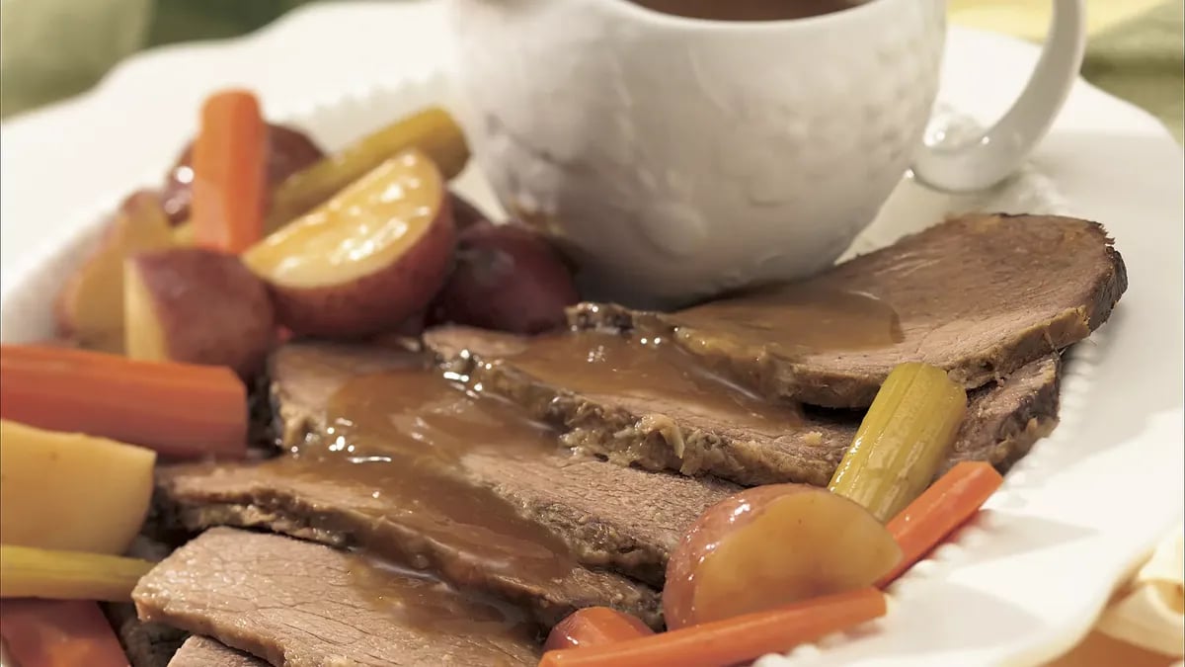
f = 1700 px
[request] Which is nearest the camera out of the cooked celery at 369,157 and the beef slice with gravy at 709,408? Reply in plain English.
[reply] The beef slice with gravy is in front.
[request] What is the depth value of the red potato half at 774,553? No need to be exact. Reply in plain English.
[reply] The red potato half at 774,553 sits about 32cm away.
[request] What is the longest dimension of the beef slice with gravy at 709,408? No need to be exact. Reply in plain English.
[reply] Around 14cm, longest side.
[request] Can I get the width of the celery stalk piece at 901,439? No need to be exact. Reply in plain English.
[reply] 2cm or so.
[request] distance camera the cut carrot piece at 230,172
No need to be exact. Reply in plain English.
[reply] It's about 48cm away.
